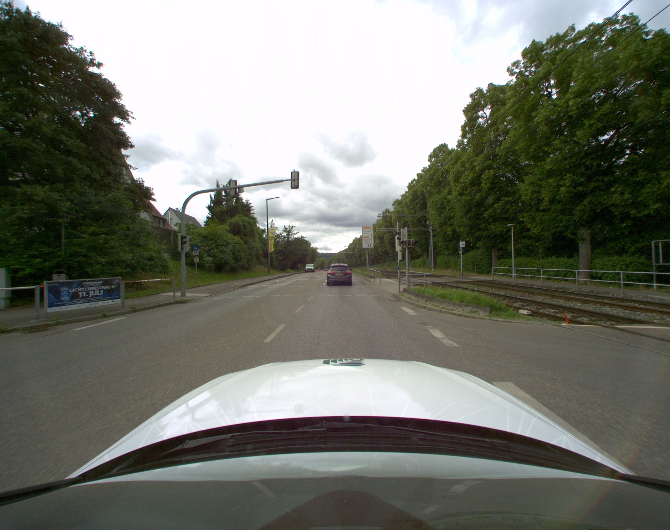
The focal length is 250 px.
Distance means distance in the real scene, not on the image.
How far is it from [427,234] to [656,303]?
29.5 meters

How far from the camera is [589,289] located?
38.6ft

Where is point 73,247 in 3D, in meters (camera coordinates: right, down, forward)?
(-10.58, -0.71, 10.41)

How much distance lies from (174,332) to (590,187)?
1939cm

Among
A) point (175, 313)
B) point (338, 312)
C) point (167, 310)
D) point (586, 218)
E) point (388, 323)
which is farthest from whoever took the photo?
point (586, 218)

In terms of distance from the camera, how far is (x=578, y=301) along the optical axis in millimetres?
9681

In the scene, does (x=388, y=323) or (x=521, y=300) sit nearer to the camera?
(x=388, y=323)

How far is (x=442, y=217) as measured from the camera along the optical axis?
91.6 feet

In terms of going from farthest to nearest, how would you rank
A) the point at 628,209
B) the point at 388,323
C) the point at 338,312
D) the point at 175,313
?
the point at 628,209, the point at 175,313, the point at 338,312, the point at 388,323

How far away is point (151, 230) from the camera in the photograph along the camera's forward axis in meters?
15.9

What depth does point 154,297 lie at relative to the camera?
12.5 metres

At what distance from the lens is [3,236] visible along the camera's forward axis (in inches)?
349

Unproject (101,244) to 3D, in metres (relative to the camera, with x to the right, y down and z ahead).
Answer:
(-10.27, -0.87, 11.28)

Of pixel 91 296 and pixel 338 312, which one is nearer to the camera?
pixel 338 312

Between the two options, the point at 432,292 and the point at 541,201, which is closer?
the point at 432,292

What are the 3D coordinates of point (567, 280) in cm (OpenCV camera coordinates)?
(1449, 98, 1536)

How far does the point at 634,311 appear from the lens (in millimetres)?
7485

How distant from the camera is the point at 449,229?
1064 inches

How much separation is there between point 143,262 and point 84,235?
5.48m

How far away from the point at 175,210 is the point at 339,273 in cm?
4807

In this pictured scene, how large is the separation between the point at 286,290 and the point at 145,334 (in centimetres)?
864

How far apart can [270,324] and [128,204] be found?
1080cm

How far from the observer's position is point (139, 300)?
11360 millimetres
